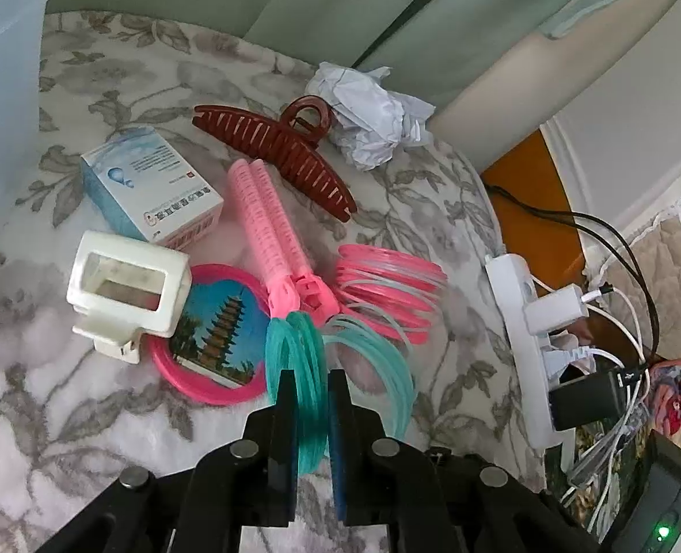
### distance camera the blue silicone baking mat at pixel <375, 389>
Not visible.

### How much distance separates the camera from point <513, 360>?
29.0 cm.

### Point to a blue-white box, then give the depth in cm.
<148, 188>, 14.9 cm

### Where in the image do you see a pink hair roller, and how far from the camera (in cm)?
<269, 234>, 18.6 cm

